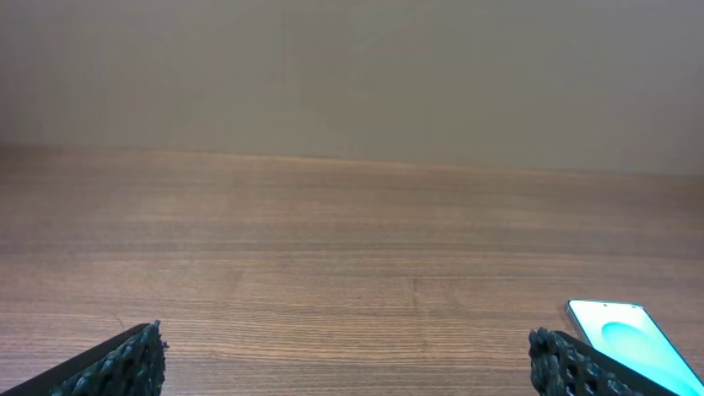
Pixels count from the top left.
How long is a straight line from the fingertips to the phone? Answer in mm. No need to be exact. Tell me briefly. The gap is 336 mm.
